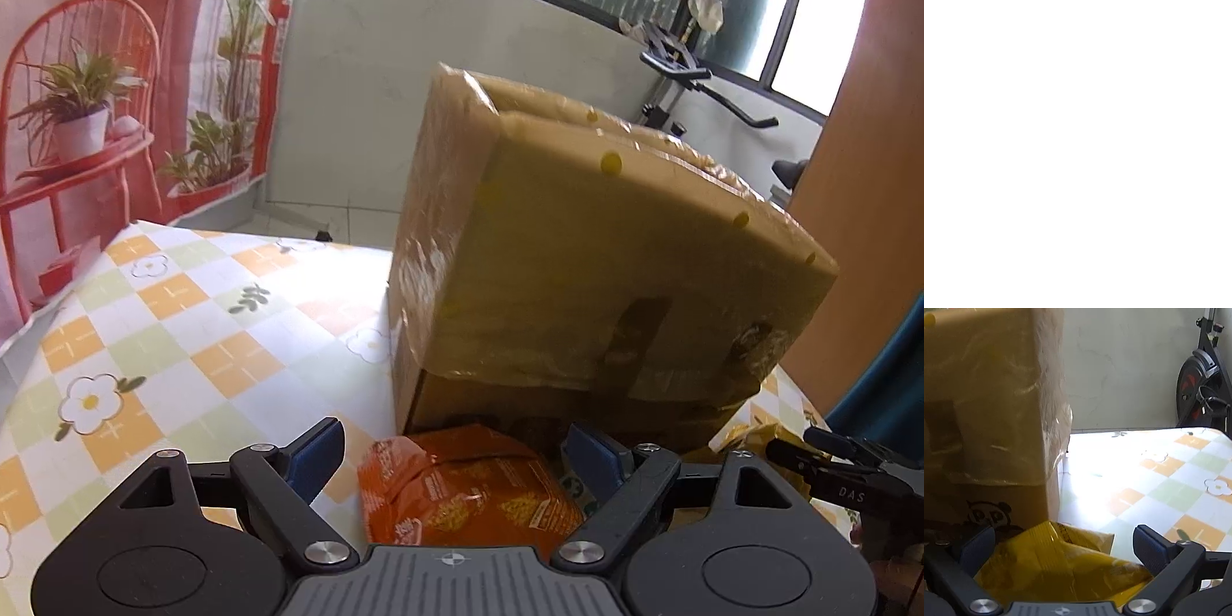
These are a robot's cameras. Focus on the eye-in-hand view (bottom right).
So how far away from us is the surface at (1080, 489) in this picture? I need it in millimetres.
about 339 millimetres
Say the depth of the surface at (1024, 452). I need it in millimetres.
about 187 millimetres
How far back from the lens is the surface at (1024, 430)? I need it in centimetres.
about 17.9 centimetres
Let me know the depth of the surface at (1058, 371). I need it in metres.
about 0.227 metres
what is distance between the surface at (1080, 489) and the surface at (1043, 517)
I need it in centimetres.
about 12.5 centimetres
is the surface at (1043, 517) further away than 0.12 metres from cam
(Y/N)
Y
